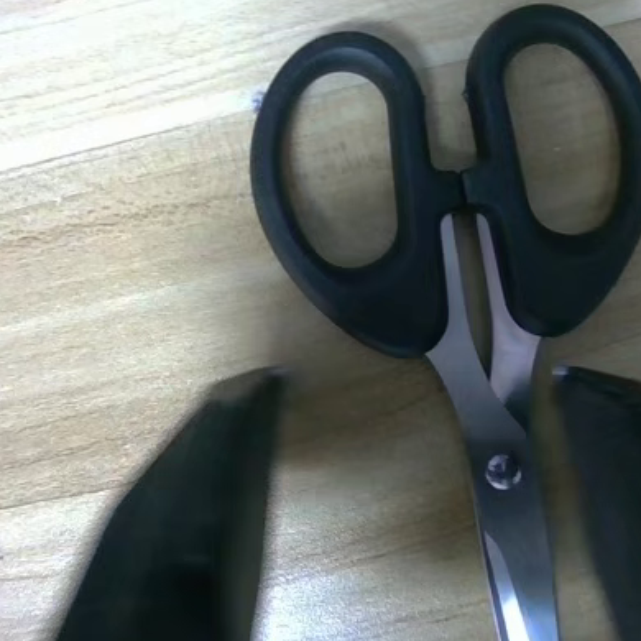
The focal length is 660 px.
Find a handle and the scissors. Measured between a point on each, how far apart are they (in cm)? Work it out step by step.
Handle: pixel (556, 275), depth ~ 10.6 cm
Scissors: pixel (403, 306), depth ~ 10.7 cm
Offset across the image ~ 2.5 cm
Depth offset = 10.7 - 10.6 = 0.1 cm
Distance = sqrt(offset across the image**2 + depth offset**2) = sqrt(2.5**2 + 0.1**2) = 2.5 cm
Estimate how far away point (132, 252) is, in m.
0.118
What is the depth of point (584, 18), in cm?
11.0
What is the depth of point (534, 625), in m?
0.104
